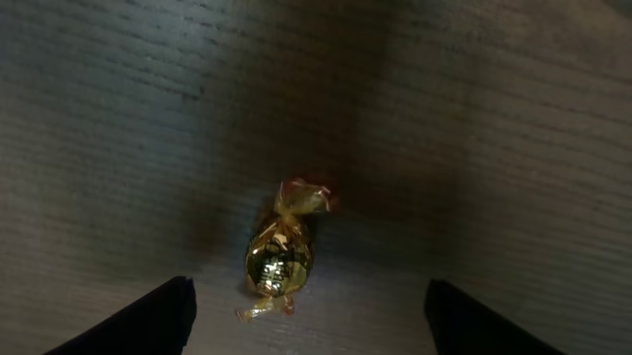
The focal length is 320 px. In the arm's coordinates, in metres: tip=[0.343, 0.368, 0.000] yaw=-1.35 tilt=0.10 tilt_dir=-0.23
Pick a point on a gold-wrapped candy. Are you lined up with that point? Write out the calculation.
Gold-wrapped candy: pixel (279, 254)
Spot straight below the gripper: (314, 260)
Gap right in the picture ≈ -0.010 m
Gap up in the picture ≈ 0.013 m
Picture right, in the arm's axes = (cos(yaw), sin(yaw)) = (cos(-1.35), sin(-1.35)) = (0.219, -0.976)
Picture up, in the arm's axes = (-sin(yaw), cos(yaw)) = (0.976, 0.219)
Move = gap right · picture right + gap up · picture up = -0.010 · (0.219, -0.976) + 0.013 · (0.976, 0.219) = (0.010, 0.013) m
Target = tip + move = (0.343, 0.368) + (0.010, 0.013) = (0.353, 0.381) m
Length of the move = √(0.010² + 0.013²) = 0.016 m
Lined up (within 0.02 m)? 0.016 < 0.02, so yes
